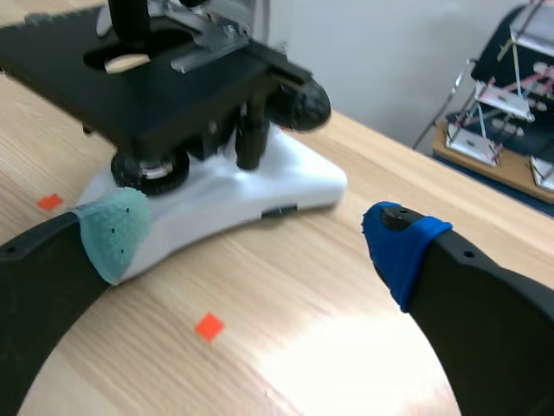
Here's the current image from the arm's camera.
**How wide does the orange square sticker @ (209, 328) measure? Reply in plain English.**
The width of the orange square sticker @ (209, 328) is 1.8 cm.

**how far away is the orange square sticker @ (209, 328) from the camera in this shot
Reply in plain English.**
Looking through the camera, the orange square sticker @ (209, 328) is about 29.3 cm away.

